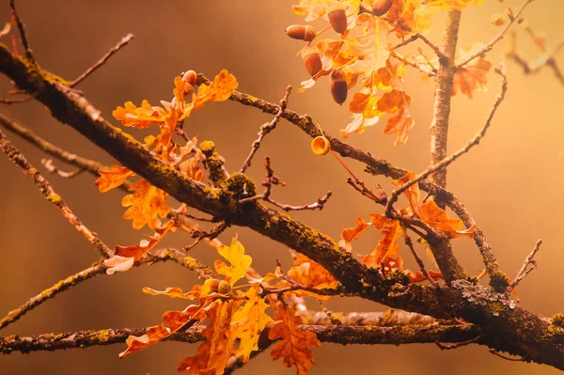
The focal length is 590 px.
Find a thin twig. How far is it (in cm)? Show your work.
Pixel: (457, 153)
Edge pixels: (387, 213), (506, 91)
Span in the image = √((506 - 387)² + (213 - 91)²) = 170 px
Real span ≈ 11.5 cm
Distance = focal length · real span / span in the image = 590 · 11.5 / 170 = 39.9 cm
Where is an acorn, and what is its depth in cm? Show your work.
Pixel: (338, 86)
Edge pixels: (337, 70), (340, 103)
Span in the image = √((340 - 337)² + (103 - 70)²) = 33 px
Real span ≈ 2.8 cm
Distance = focal length · real span / span in the image = 590 · 2.8 / 33 = 50.1 cm
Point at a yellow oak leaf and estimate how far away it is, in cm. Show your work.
Pixel: (165, 328)
Edge pixels: (119, 353), (203, 306)
Span in the image = √((203 - 119)² + (353 - 306)²) = 96 px
Real span ≈ 7.3 cm
Distance = focal length · real span / span in the image = 590 · 7.3 / 96 = 44.9 cm
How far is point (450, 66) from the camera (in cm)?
59.8
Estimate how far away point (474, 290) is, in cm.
49.4
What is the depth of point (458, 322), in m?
0.487
